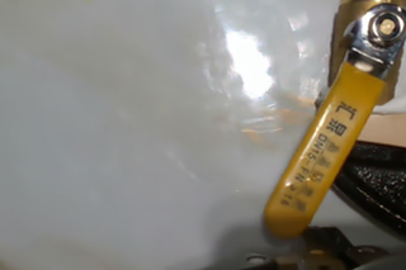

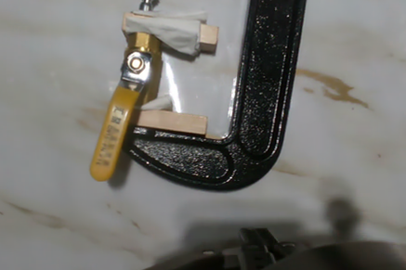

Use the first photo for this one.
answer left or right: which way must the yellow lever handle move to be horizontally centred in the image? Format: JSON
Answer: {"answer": "left"}
